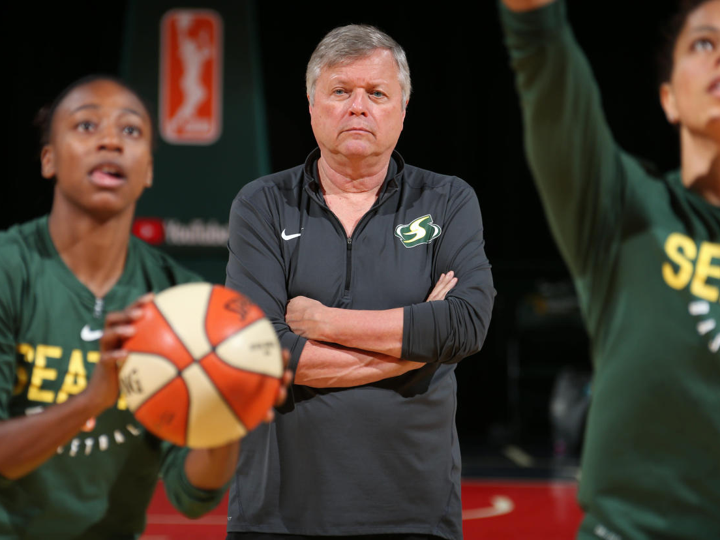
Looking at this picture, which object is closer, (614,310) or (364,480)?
(614,310)

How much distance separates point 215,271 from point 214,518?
7499 mm

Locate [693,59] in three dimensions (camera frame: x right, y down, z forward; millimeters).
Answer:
(795, -503, 4210)

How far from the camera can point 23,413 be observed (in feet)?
18.3

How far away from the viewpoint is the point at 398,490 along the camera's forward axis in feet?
16.6

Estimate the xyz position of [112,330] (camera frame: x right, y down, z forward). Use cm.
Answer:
(-62, 15, 440)

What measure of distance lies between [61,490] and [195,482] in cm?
56

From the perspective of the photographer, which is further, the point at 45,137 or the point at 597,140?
the point at 45,137

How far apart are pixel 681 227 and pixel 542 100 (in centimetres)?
51

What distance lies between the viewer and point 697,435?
3895 mm

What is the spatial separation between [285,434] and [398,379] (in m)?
0.39

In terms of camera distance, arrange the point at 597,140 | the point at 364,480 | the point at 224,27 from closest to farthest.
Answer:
the point at 597,140, the point at 364,480, the point at 224,27

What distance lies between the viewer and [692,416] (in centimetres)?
390

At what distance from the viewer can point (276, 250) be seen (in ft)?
17.5

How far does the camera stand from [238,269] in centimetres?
538

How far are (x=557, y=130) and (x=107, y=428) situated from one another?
7.81ft

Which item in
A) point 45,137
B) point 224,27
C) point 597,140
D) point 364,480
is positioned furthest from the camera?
point 224,27

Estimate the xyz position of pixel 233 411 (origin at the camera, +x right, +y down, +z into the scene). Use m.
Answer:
(-0.31, 0.35, 4.29)

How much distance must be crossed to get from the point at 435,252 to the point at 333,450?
0.81 meters

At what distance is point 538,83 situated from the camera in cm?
388

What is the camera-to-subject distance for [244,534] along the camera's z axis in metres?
5.07

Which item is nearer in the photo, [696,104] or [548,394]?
[696,104]

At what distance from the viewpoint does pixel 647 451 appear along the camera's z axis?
3924 mm
